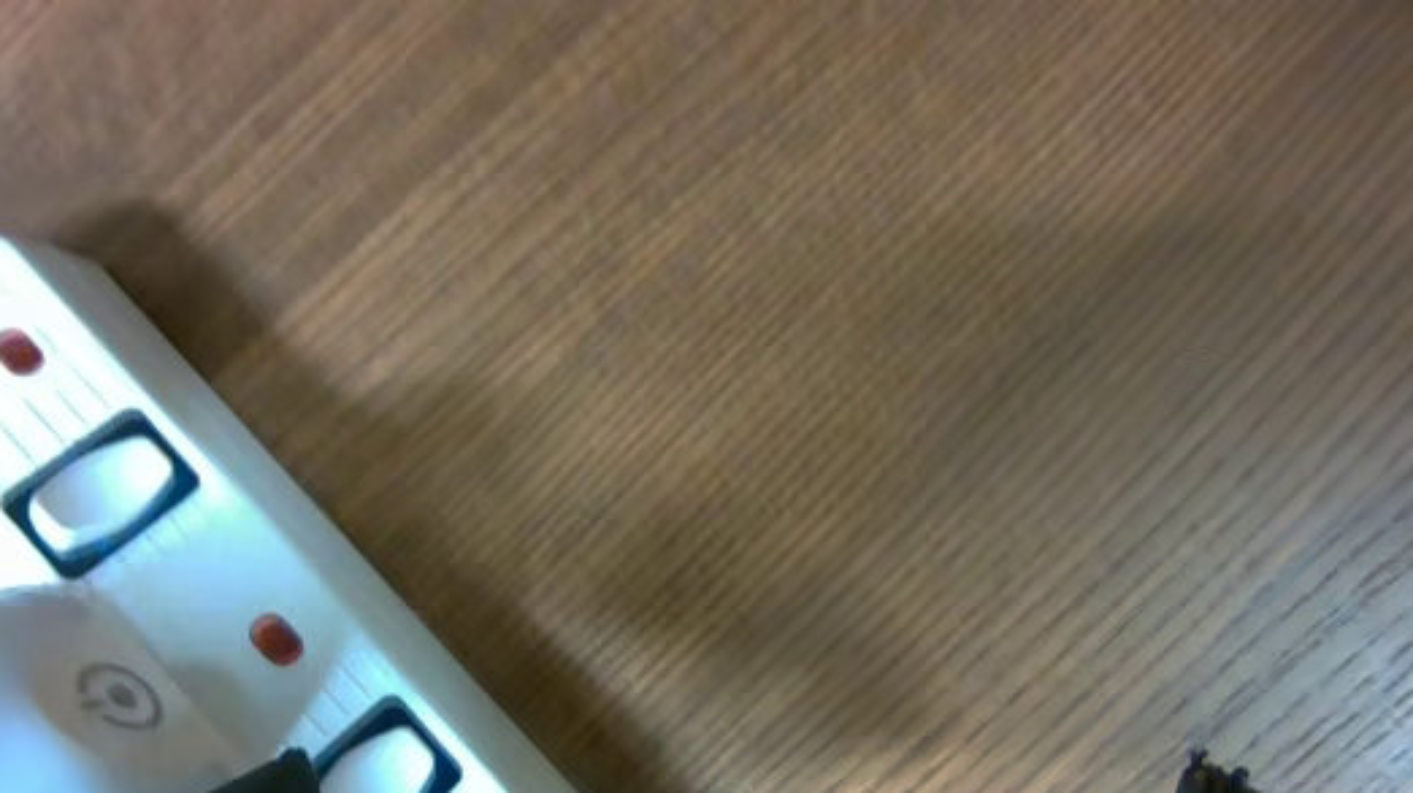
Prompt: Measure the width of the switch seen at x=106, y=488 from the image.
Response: 12 millimeters.

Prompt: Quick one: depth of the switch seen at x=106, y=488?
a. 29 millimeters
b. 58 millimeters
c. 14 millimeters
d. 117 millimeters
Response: d.

